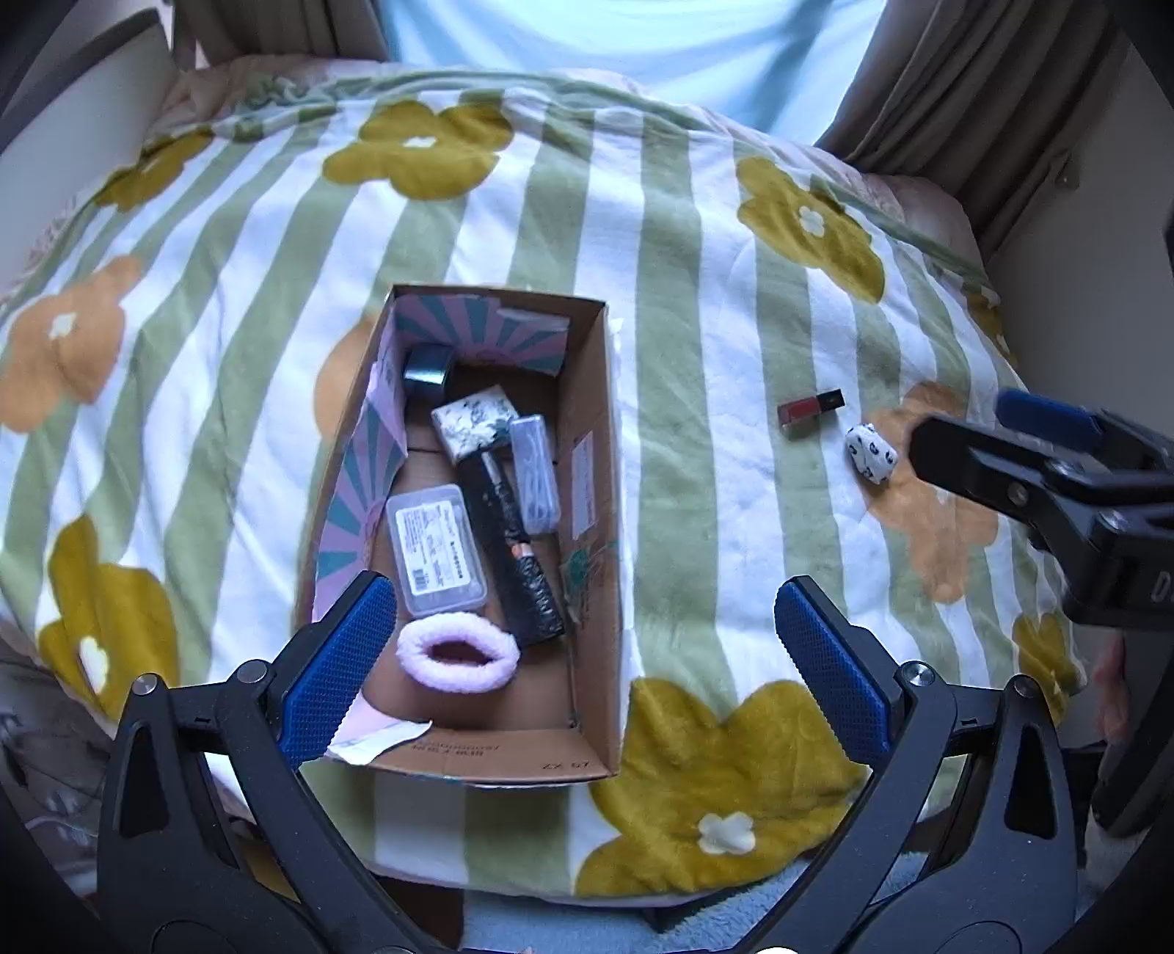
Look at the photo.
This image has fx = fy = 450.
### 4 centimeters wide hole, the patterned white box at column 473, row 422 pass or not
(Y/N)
N.

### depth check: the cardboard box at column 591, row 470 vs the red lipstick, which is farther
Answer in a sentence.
Of the cardboard box at column 591, row 470 and the red lipstick, the one sitting further away is the red lipstick.

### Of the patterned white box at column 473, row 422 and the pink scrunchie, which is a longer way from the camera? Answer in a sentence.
Between the patterned white box at column 473, row 422 and the pink scrunchie, the one lying at greater depth is the patterned white box.

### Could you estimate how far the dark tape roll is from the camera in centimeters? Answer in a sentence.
Looking through the camera, the dark tape roll is about 34.4 centimeters away.

